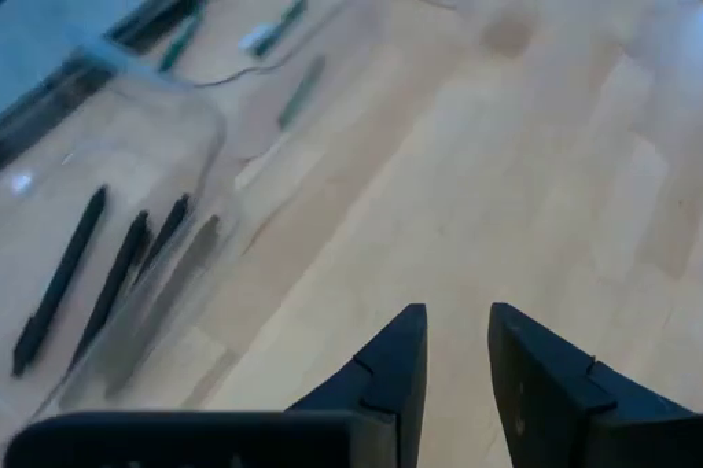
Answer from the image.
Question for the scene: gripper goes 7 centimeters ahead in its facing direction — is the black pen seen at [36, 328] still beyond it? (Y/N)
Y

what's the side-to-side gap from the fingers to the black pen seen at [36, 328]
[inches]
10.8 left

